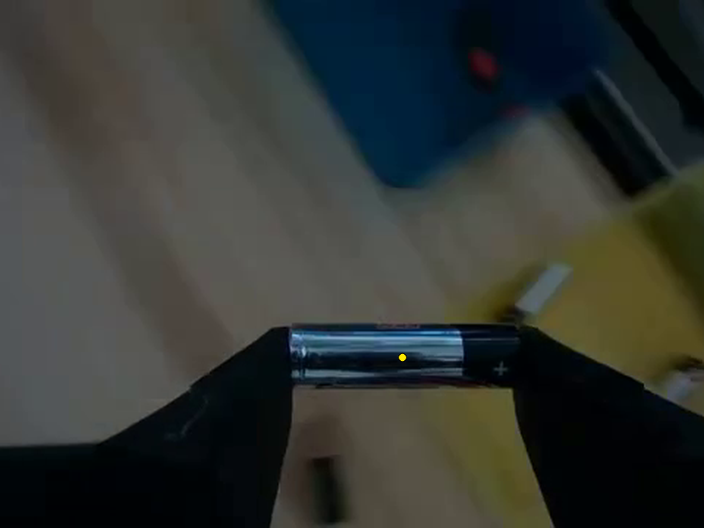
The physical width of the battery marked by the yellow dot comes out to 0.5 inches.
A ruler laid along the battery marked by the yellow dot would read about 1.8 inches.
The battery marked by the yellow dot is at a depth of 3.6 inches.
